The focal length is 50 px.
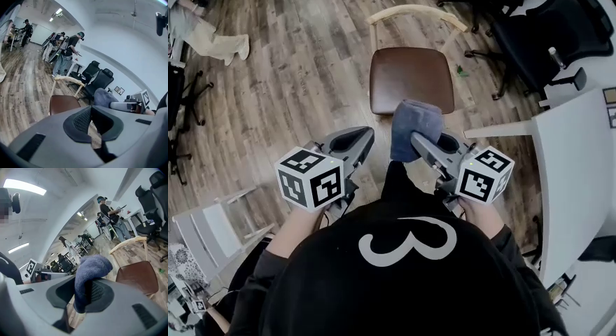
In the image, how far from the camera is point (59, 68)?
154.5 centimetres

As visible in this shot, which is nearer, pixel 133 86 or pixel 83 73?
pixel 133 86

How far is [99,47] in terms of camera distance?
4.626 feet

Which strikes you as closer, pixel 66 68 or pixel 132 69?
pixel 132 69

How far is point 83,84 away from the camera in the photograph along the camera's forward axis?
682mm

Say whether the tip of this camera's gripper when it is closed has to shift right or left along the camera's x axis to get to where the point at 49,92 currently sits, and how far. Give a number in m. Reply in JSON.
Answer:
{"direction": "left", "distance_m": 0.814}

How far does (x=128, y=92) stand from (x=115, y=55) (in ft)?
3.938

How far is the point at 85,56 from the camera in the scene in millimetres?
1897

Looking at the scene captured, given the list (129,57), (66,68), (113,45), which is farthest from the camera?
(66,68)

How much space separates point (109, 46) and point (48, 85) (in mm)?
2079

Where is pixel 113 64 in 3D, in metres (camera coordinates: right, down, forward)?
(0.911, -0.641, 1.342)

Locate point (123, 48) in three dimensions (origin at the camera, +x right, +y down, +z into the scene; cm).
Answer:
(113.0, -107.0, 98.2)

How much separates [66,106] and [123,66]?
1.620 meters

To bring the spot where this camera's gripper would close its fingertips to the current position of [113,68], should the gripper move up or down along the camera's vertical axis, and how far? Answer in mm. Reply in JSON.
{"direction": "up", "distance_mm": 538}

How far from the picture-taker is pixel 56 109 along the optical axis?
1.510ft

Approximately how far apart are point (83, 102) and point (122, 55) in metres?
1.782

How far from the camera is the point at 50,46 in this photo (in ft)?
5.741

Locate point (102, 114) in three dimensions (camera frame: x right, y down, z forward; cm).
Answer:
(2.9, 5.0, 7.0)

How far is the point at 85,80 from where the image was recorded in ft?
4.974

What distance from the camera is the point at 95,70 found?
61.05 inches

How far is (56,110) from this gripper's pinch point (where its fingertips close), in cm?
51.3

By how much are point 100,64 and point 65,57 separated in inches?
44.73

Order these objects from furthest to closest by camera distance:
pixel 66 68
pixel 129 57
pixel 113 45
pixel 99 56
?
pixel 66 68 > pixel 99 56 > pixel 113 45 > pixel 129 57

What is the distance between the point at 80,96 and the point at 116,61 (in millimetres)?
1533

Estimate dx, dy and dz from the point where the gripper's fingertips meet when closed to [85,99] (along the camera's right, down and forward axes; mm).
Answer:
(26, 438, 1409)

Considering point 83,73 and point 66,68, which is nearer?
point 83,73

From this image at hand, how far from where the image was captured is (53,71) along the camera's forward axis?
1498mm
